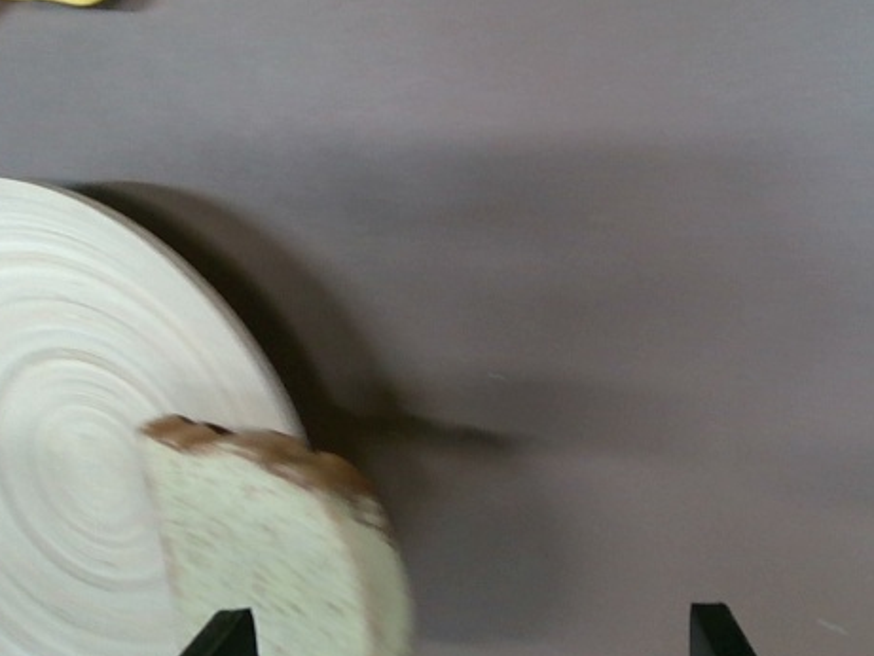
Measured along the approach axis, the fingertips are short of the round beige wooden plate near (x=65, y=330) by 18.7cm.
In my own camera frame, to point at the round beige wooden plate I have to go up.
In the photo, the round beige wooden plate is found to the left of the gripper.
